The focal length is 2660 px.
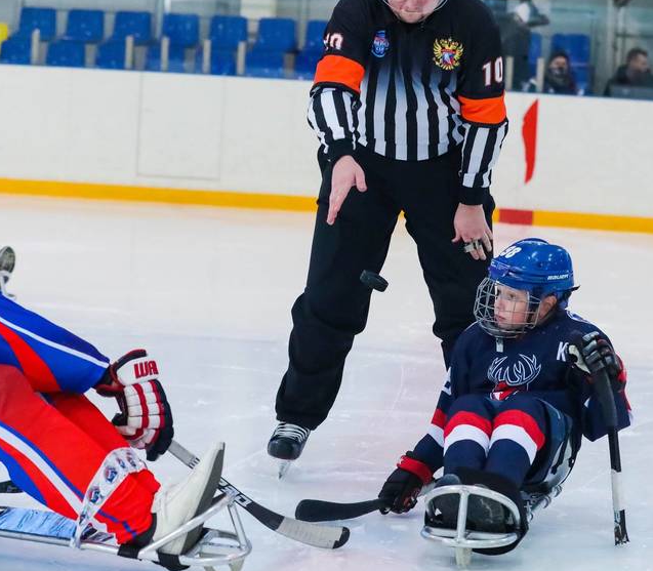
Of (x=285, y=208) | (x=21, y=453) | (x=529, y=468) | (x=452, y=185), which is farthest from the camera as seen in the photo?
(x=285, y=208)

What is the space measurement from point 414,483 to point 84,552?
75cm

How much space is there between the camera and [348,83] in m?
5.38

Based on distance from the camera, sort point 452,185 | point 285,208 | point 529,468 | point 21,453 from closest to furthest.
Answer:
point 21,453 < point 529,468 < point 452,185 < point 285,208

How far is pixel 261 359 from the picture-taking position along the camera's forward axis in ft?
26.8

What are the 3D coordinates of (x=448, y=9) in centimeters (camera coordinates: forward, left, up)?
(545, -25, 56)

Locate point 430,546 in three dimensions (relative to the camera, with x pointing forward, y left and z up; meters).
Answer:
(4.83, -0.19, -0.47)

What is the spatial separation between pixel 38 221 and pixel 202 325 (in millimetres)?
5518

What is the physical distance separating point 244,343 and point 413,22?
327 cm

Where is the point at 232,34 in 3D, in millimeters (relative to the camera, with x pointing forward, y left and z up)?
(18296, 649, 1728)

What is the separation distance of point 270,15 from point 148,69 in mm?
1081

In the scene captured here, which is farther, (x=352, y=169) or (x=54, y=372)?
(x=352, y=169)

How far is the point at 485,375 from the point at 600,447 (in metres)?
1.45

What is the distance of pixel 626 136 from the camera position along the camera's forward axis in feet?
55.8

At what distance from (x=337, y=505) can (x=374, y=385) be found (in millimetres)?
2631

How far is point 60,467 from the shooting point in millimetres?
3971

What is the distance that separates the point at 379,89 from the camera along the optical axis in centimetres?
561

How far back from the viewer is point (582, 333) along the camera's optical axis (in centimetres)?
491

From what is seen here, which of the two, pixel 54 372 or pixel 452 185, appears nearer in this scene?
pixel 54 372

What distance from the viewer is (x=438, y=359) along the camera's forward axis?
335 inches

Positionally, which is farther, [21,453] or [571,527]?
[571,527]

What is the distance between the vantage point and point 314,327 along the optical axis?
585 cm

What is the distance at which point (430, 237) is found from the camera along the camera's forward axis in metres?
5.71
